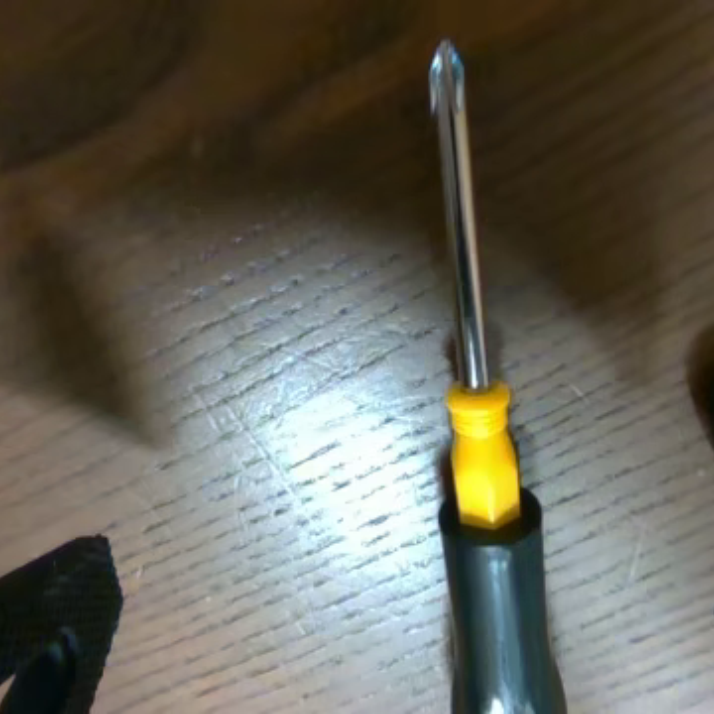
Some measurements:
the screwdriver at <506, 681> depth value	115 mm
the screwdriver at <506, 681> left-right relation to gripper	Right
the screwdriver at <506, 681> vert. offset from the gripper's centerline, wrist cam	30 mm down
